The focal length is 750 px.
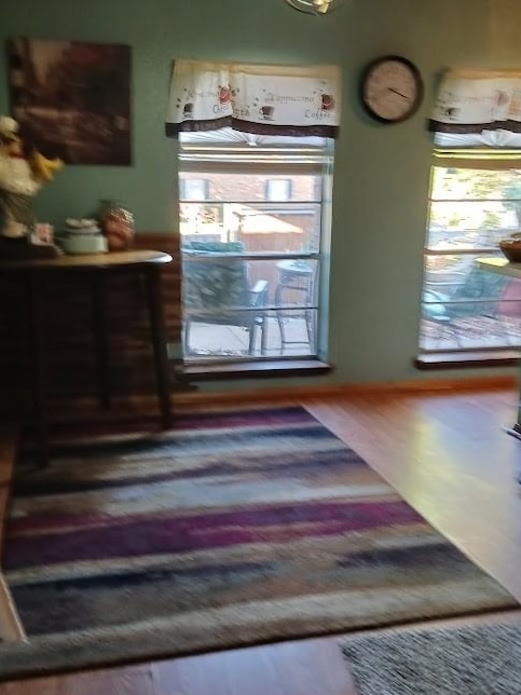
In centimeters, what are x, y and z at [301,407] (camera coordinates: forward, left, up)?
(407, -22, -32)

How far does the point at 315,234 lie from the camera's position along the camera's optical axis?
168 inches

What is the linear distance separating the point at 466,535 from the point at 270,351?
2.00 meters

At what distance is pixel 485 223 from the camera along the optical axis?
4.51 meters

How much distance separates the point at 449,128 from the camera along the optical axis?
4.13 metres

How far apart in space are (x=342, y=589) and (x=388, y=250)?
245 centimetres

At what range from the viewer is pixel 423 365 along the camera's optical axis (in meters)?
4.44

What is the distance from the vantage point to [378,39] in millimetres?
4001

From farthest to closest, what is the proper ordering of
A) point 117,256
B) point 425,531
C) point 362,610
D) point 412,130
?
point 412,130
point 117,256
point 425,531
point 362,610

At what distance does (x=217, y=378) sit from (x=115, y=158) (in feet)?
4.19

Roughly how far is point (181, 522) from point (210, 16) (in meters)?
2.56

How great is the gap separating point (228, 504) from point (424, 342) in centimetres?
215

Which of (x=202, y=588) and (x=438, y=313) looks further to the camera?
(x=438, y=313)

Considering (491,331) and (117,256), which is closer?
(117,256)

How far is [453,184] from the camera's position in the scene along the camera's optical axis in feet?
14.4

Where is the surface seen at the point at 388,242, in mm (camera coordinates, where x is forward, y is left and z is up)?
(4262, -724, 594)

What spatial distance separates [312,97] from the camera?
155 inches

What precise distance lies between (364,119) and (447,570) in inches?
102

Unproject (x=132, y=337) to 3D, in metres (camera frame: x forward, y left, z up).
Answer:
(3.95, 0.67, 0.05)

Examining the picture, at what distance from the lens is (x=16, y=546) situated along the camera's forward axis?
2472 mm

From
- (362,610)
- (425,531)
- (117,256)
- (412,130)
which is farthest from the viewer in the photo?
(412,130)

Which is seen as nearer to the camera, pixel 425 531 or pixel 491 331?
pixel 425 531

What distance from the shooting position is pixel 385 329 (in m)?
4.37
